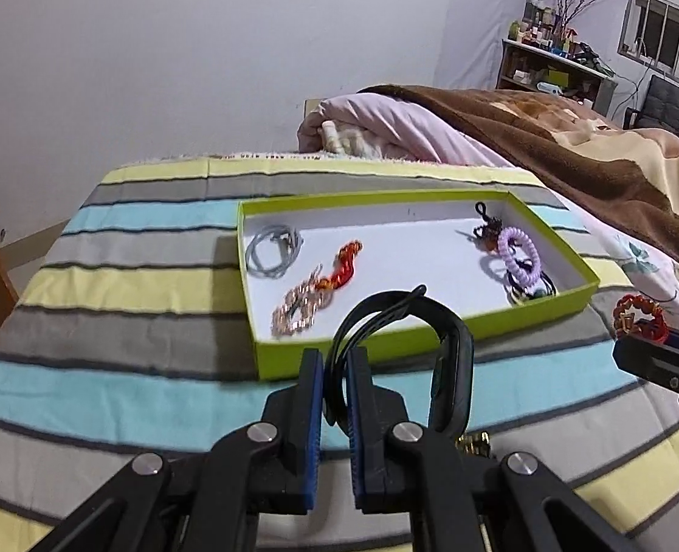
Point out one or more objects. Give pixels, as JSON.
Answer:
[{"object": "black wristband", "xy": [435, 354]}]

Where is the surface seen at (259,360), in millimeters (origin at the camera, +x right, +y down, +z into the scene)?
(-43, 47, 198)

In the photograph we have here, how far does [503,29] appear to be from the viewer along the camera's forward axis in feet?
6.028

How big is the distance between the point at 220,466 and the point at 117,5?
4.074 ft

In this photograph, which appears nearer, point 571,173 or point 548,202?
point 548,202

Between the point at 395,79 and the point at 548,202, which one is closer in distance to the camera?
the point at 548,202

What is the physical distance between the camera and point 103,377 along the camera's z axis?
19.3 centimetres

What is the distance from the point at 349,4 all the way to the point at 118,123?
98.8 cm

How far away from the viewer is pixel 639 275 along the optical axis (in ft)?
1.389

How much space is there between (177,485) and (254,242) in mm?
253

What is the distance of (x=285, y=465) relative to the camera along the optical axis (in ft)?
0.237

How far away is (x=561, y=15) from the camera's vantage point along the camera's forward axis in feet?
5.861

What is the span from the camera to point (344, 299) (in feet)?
0.881

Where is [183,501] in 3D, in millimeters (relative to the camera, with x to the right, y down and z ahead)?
(-31, 46, 61)

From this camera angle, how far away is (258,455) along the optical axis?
0.072 metres

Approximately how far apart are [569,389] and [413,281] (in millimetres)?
148

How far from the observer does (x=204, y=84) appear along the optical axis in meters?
1.091

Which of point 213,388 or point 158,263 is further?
point 158,263
